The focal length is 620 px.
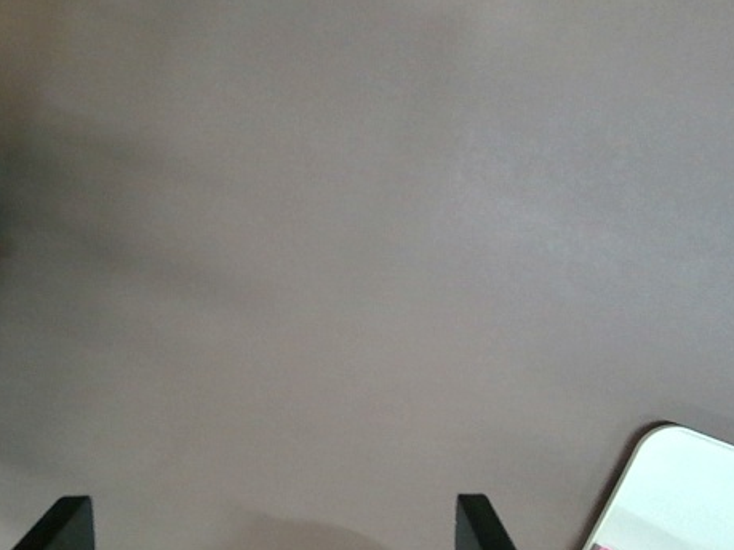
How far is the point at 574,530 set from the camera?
560 mm

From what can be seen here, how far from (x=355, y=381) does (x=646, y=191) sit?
288mm

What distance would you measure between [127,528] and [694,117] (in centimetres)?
60.6

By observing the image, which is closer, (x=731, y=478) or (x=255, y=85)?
(x=255, y=85)

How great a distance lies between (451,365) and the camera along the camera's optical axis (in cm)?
53.4

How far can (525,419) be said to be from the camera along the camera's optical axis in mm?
542

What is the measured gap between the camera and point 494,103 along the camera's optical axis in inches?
19.75

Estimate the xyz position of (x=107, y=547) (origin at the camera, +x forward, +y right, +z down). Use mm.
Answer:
(566, -242, 255)

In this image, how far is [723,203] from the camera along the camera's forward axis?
0.513 meters

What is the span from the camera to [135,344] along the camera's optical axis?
534mm

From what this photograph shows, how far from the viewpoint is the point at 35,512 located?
0.562 m

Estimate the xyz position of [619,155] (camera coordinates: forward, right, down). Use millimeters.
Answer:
(506, 203, -96)

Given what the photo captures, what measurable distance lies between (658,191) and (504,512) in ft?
1.004

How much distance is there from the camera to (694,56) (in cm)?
49.5

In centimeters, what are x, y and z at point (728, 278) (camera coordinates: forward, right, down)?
(52.2, 30.0, 0.3)

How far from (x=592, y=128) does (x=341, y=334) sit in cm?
26.5

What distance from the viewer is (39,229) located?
1.701 feet

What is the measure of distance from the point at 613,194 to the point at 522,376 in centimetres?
16.9

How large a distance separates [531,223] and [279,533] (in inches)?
14.02

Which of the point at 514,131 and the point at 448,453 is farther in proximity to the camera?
the point at 448,453
